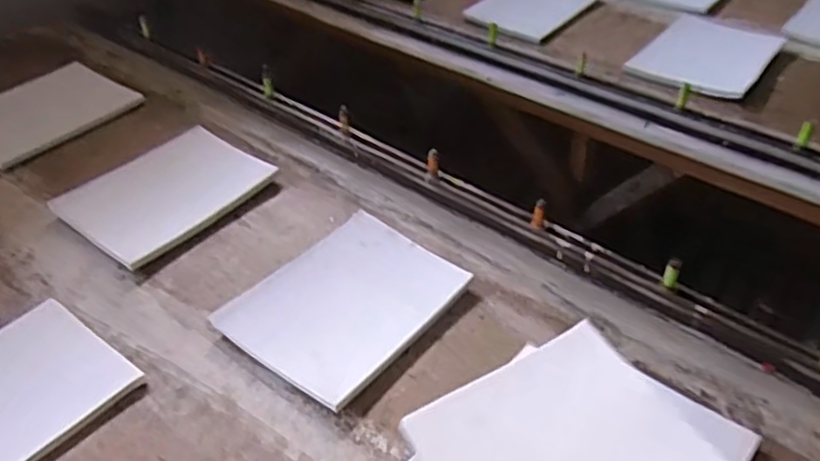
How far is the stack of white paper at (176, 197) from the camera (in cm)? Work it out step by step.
Opposite edges: (47, 204), (277, 168)
True span ≈ 35.1 cm
Apparent span = √((277 - 47)² + (204 - 168)²) = 233 px
Focal length ≈ 680 px
Depth = focal length · true span / apparent span = 680 · 35.1 / 233 = 102.4 cm
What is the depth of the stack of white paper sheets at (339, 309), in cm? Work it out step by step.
Opposite edges: (403, 234), (269, 370)
True span ≈ 24.3 cm
Apparent span = √((403 - 269)² + (370 - 234)²) = 191 px
Depth = focal length · true span / apparent span = 680 · 24.3 / 191 = 86.5 cm
